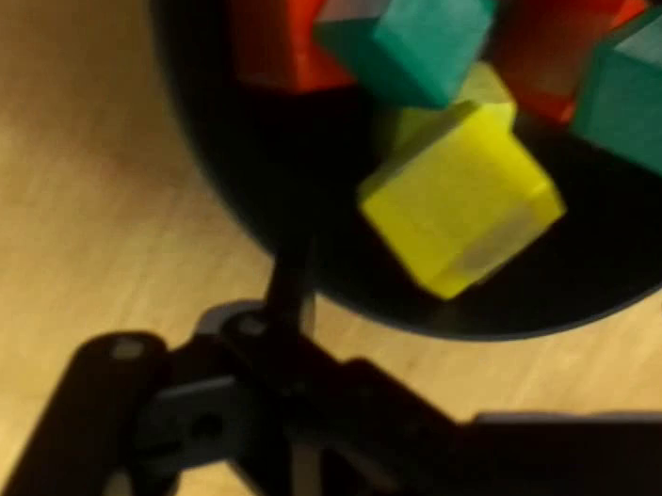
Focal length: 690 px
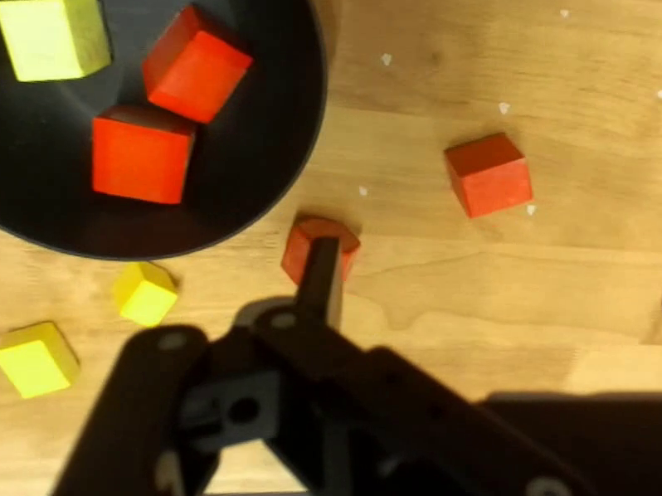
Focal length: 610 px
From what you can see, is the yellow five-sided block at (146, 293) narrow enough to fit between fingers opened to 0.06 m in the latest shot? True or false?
true
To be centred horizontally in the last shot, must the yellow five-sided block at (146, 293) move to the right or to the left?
right
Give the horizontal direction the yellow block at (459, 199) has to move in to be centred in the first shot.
left
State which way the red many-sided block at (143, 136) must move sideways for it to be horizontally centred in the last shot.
right
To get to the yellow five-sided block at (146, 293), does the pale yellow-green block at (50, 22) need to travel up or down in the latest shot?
down
